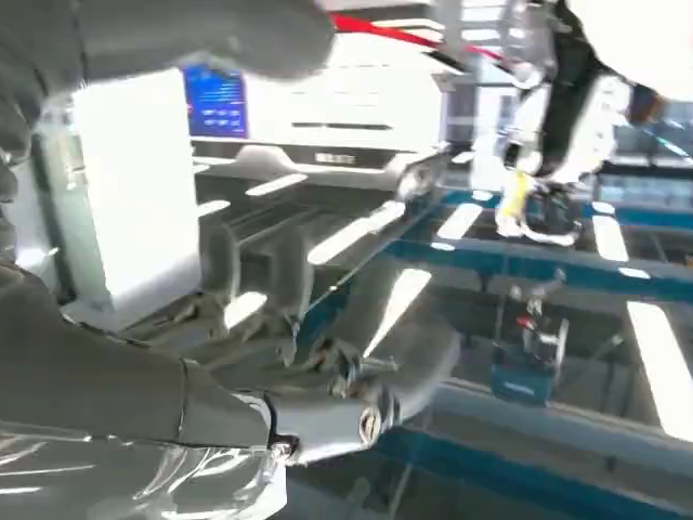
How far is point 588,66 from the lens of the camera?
164.0cm

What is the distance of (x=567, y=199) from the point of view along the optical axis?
6.352 ft

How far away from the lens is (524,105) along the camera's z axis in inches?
62.81

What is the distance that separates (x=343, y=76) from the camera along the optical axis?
7260mm

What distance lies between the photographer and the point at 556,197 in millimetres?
1904

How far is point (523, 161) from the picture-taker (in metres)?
1.643

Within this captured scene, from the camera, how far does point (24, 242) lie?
138.89 inches
